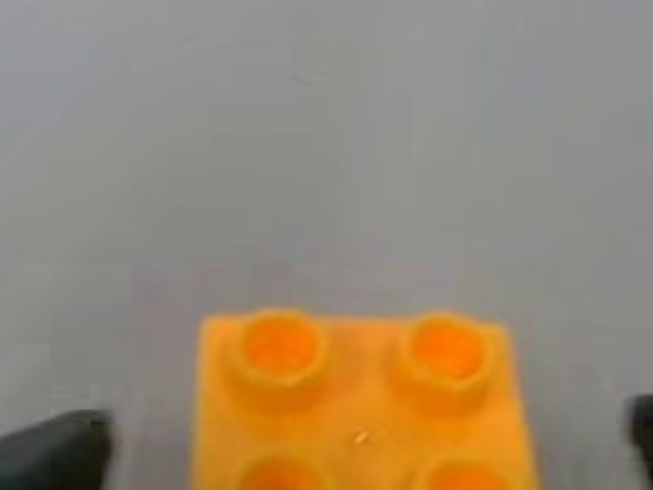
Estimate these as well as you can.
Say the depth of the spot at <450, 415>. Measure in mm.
Depth: 98 mm.
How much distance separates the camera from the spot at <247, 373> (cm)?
Approximately 9.5 cm.
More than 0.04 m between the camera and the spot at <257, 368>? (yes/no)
Yes
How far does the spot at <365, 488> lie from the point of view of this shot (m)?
Somewhere near 0.092 m.
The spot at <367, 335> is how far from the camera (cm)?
Roughly 10.4 cm.
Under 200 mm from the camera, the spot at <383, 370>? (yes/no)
Yes
